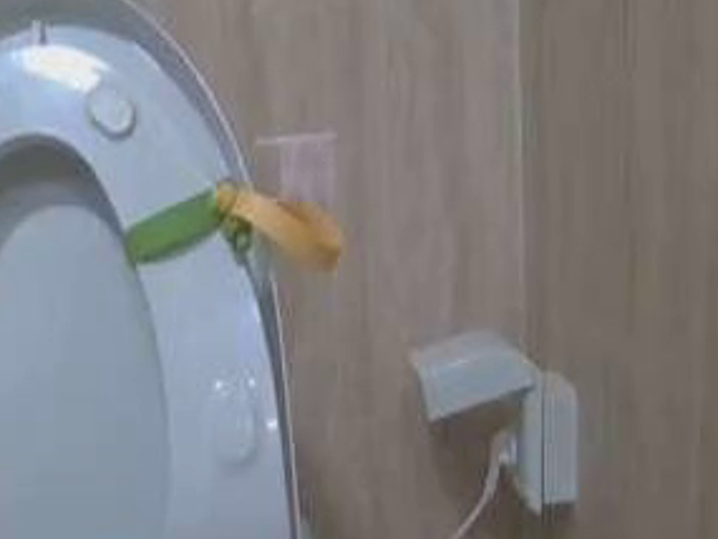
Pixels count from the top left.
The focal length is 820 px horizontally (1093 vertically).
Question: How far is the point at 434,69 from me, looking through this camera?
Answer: About 94cm

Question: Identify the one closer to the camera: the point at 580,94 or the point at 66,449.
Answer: The point at 66,449

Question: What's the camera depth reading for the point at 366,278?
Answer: About 94cm

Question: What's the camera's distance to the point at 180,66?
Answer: About 63cm

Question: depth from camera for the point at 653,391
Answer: About 67cm

